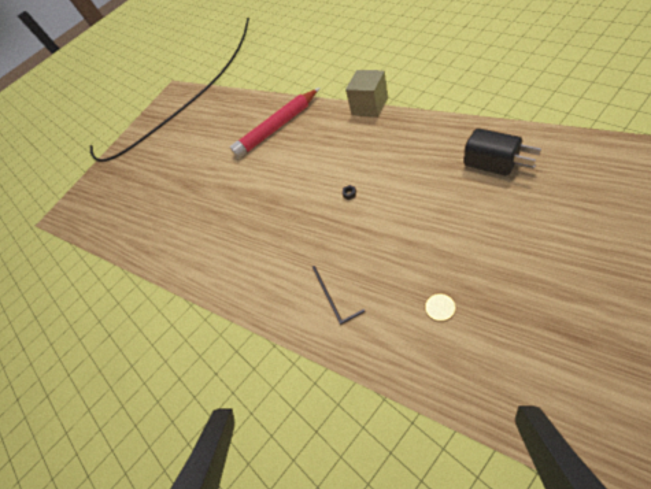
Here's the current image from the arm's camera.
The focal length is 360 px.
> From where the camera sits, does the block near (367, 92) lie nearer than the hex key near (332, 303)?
no
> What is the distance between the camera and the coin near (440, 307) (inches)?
Looks like 10.7 inches.
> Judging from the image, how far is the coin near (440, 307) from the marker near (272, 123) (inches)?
They're about 11.5 inches apart.
